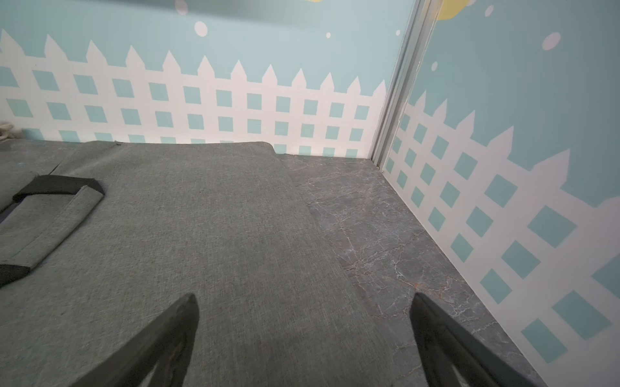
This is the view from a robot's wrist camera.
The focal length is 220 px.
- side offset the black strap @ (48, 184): left 296 mm
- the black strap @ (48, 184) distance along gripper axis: 159 mm
